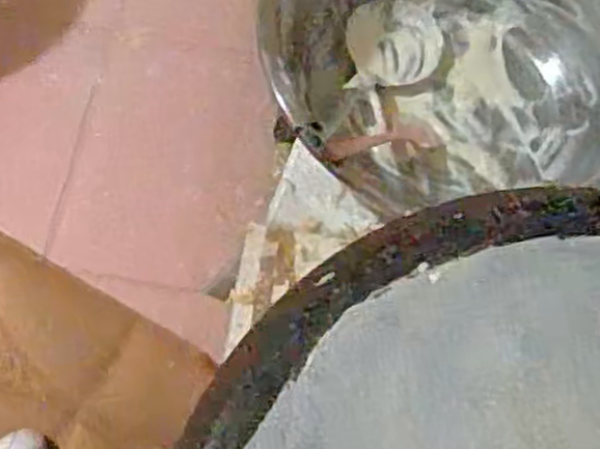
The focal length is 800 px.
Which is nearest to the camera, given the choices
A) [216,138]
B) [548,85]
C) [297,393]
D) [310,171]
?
[297,393]

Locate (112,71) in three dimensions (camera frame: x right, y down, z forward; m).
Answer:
(-0.398, -0.326, 1.654)

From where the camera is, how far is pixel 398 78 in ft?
2.869

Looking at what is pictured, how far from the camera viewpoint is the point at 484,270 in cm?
50.0

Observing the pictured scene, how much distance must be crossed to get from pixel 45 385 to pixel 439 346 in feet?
3.184

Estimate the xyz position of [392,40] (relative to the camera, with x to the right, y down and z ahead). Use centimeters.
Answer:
(10.4, -20.6, 89.7)

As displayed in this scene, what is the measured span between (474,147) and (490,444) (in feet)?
1.498

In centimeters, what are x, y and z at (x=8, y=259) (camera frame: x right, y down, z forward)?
(-51.1, 6.3, 137.0)

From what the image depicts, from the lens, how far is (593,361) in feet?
1.620

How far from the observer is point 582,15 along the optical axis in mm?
891

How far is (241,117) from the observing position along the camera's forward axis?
5.340 feet

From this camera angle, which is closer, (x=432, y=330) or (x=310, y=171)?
(x=432, y=330)

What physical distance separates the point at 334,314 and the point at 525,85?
53.2cm

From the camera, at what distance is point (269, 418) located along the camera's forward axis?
447 mm

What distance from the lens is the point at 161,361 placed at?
1.342 m

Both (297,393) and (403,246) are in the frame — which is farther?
(403,246)

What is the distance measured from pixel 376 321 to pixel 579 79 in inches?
21.36

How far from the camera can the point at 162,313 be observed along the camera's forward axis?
1359mm

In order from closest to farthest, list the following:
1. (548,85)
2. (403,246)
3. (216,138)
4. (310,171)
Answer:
(403,246)
(310,171)
(548,85)
(216,138)

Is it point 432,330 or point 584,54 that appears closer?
point 432,330

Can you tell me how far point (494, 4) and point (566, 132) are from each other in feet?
0.552

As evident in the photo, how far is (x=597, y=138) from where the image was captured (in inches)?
34.46

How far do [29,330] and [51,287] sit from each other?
0.083m
